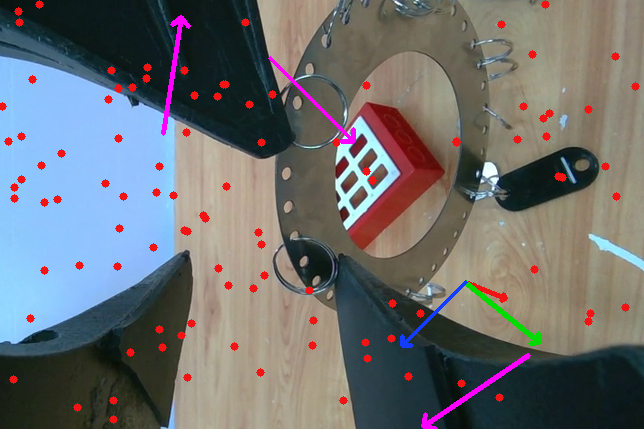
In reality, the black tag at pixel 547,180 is 2.1 cm wide.
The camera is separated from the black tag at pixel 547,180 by 19.9 cm.
